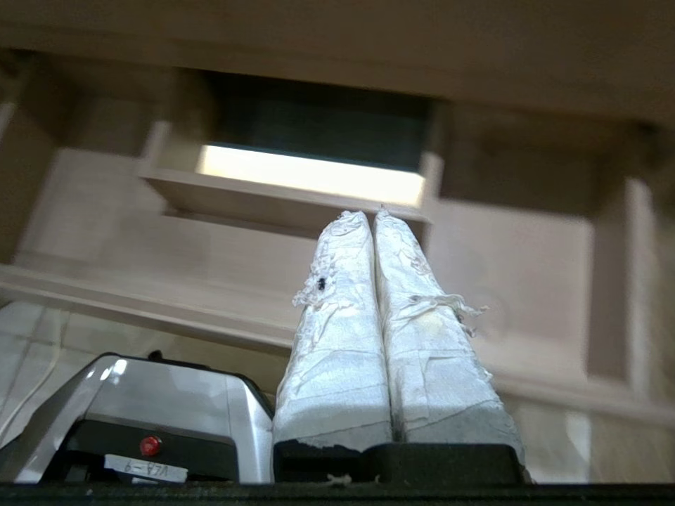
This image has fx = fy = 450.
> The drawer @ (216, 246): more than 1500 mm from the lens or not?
No.
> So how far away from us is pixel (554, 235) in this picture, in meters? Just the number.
0.703
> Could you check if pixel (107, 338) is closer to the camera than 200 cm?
Yes.
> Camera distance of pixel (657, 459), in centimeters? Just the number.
63.1
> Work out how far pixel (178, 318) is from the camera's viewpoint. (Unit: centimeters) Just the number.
49.7
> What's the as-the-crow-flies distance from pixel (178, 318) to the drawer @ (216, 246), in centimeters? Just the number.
25.5
